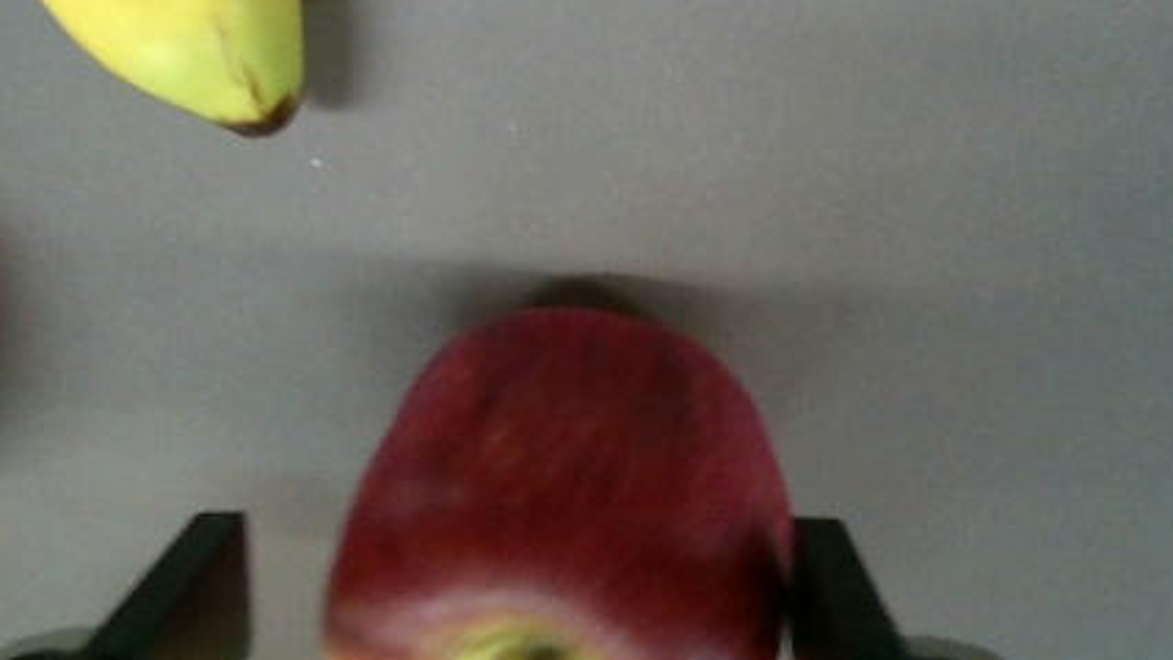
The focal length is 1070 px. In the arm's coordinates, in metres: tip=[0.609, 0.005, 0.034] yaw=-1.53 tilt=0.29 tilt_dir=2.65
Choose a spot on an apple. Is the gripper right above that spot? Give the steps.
Apple: at (553, 589)
Spot straight below the gripper: (515, 587)
Error right in the picture: about 0.011 m
Error up in the picture: about 0.022 m
Picture right, in the arm's axes = (cos(yaw), sin(yaw)) = (cos(-1.53), sin(-1.53)) = (0.041, -0.999)
Picture up, in the arm's axes = (-sin(yaw), cos(yaw)) = (0.999, 0.041)
Move = error right * picture right + error up * picture up = 0.011 * (0.041, -0.999) + 0.022 * (0.999, 0.041) = (0.022, -0.010) m
Goal = tip + move = (0.609, 0.005) + (0.022, -0.010) = (0.631, -0.005) m
Length of the move = sqrt(0.022^2 + (-0.010)^2) = 0.024 m
Lined up (within 0.02 m)? 0.024 >= 0.02, so no
